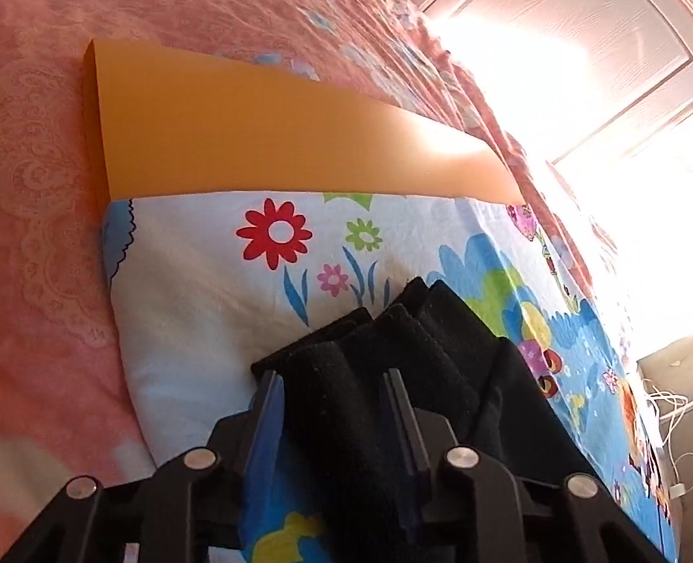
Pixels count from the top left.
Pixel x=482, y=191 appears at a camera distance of 45 cm.
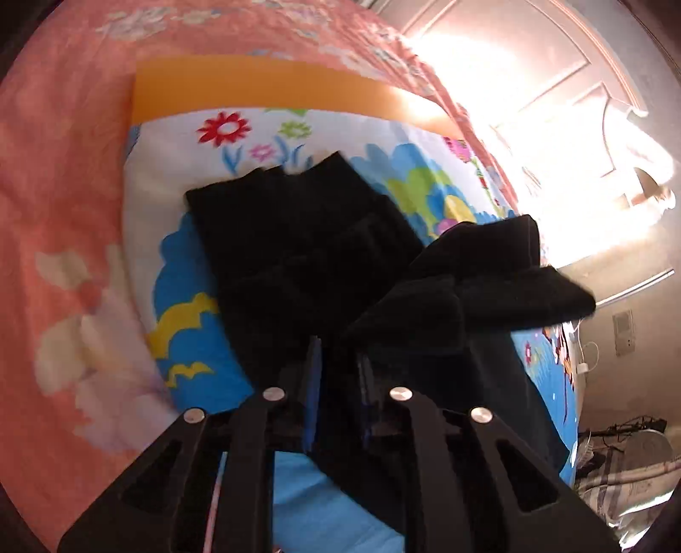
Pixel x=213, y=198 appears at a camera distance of 14 cm.
